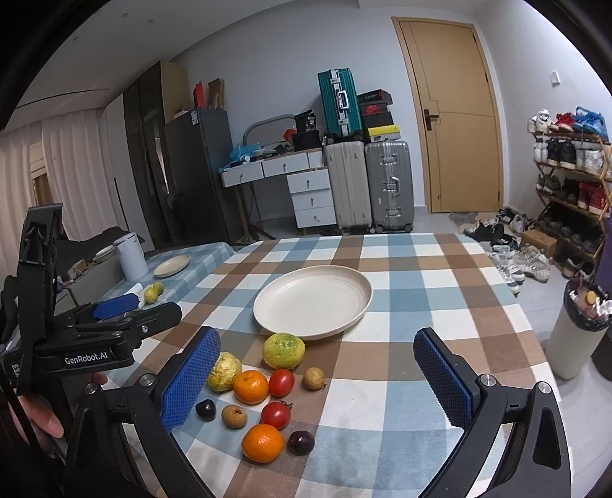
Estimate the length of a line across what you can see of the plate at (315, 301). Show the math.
Actual size ≈ 19.4 cm
Edge pixels: (254, 315), (372, 290)
Apparent size = √((372 − 254)² + (315 − 290)²) = 121 px
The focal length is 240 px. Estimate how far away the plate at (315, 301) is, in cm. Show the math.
Distance from the camera = focal length × actual size / apparent size = 240 × 19.4 / 121 = 38.5 cm
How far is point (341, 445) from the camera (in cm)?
17.7
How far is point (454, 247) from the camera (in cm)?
49.5
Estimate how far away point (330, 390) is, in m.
0.243
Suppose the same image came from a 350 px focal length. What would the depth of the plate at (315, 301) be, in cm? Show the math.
Distance from the camera = focal length × actual size / apparent size = 350 × 19.4 / 121 = 56.1 cm
